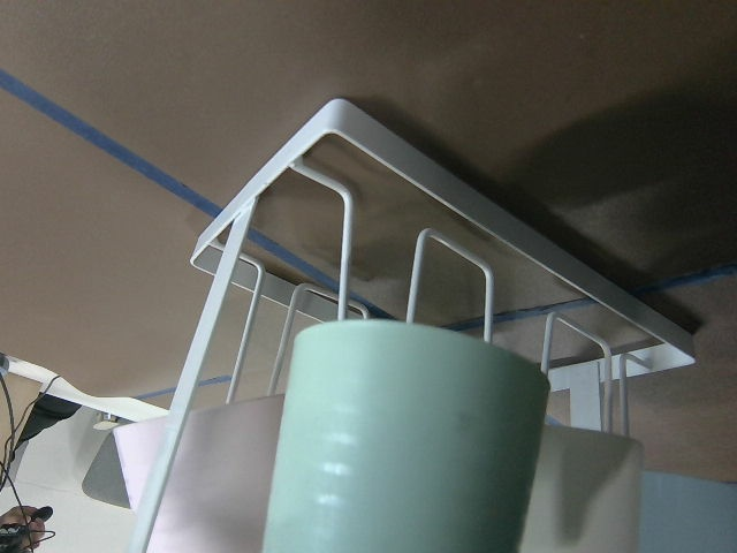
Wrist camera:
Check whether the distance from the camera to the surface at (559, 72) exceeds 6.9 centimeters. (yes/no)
yes
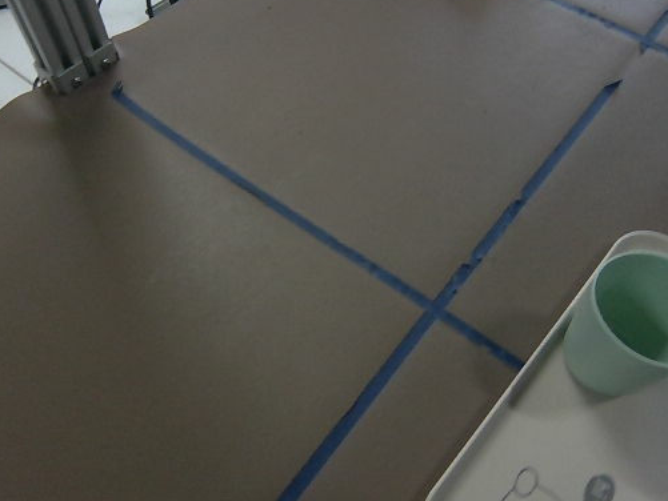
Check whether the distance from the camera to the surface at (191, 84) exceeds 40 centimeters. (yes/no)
yes
